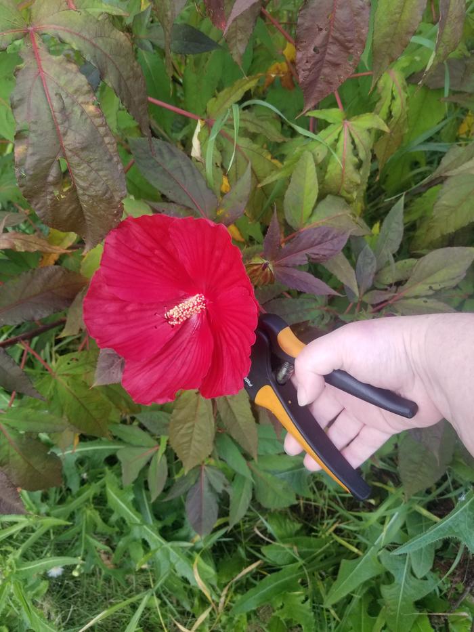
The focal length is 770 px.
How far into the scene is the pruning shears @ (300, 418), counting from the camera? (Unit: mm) About 645 mm.
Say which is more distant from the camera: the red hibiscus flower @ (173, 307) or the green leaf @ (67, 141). The red hibiscus flower.
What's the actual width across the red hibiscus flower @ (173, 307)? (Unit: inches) About 5.9 in.
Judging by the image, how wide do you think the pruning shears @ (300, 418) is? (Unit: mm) About 66 mm.
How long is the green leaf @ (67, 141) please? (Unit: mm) About 146 mm.
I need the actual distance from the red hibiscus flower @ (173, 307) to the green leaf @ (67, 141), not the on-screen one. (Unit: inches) About 6.4 in.
